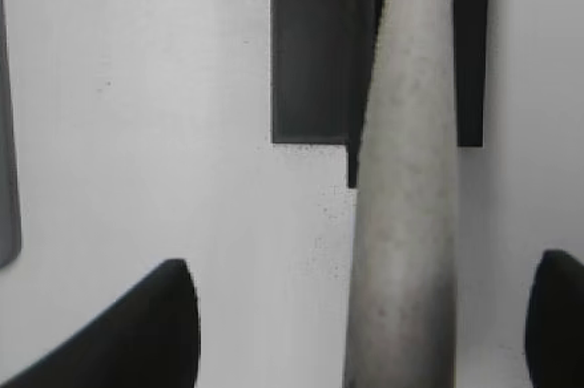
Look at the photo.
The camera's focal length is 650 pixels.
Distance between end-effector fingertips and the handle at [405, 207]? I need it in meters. 0.03 m
